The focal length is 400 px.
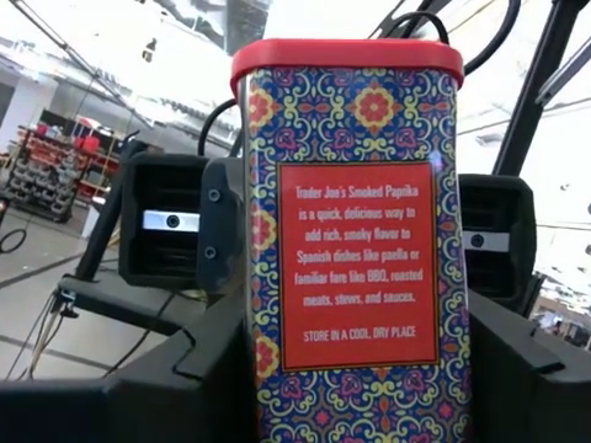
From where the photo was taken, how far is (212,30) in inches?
173.58

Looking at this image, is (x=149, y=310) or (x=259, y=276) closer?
(x=259, y=276)

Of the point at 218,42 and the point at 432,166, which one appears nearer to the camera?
the point at 432,166

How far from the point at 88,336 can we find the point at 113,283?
2.23 metres

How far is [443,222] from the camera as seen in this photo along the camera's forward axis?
2.91 inches

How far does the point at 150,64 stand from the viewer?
4.86m

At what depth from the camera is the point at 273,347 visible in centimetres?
7.0

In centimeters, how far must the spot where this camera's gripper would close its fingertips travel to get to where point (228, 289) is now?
7.5

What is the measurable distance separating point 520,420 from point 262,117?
6.9 cm

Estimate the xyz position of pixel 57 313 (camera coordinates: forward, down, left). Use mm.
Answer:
(1089, 248, 644)

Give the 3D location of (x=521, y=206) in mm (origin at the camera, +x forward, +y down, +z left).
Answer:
(177, -7, -102)

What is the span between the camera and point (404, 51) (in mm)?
75

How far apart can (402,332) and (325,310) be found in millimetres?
15

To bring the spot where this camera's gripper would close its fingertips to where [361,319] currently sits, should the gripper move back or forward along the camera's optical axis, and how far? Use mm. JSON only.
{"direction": "back", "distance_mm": 38}

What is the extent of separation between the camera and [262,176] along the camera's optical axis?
0.07 m

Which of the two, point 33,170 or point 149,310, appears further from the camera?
point 33,170

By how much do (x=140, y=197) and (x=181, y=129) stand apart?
5158mm

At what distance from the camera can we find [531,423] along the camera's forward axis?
0.207 feet

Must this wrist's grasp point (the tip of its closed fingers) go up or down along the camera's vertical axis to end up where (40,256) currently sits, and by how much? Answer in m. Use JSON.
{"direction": "down", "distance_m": 0.374}

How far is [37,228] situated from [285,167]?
616.1 centimetres

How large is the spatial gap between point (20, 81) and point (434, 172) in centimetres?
603.9

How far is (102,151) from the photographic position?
5032mm

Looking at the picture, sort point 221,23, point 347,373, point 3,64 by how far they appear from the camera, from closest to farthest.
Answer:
1. point 347,373
2. point 221,23
3. point 3,64

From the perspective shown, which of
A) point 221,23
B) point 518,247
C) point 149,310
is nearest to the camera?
point 518,247

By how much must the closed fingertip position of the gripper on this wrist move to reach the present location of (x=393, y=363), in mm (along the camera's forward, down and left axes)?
(-38, 6, -4)

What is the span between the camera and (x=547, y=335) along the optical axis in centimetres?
7.0

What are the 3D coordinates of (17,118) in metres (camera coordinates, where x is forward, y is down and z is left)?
(4.872, -1.238, 3.339)
